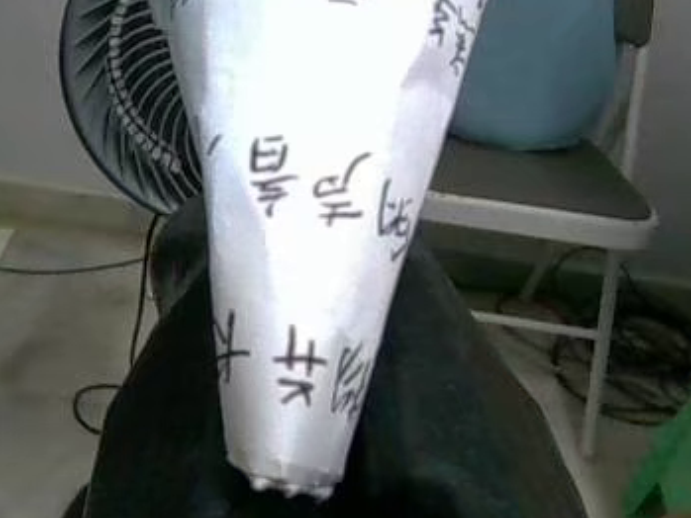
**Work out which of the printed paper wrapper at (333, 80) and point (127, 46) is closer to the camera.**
the printed paper wrapper at (333, 80)

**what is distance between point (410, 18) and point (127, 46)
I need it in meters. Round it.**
0.54 metres

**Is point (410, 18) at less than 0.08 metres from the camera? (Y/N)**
Y

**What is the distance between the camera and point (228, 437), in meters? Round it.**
0.06 metres

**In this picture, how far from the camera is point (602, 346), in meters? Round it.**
1.23 metres

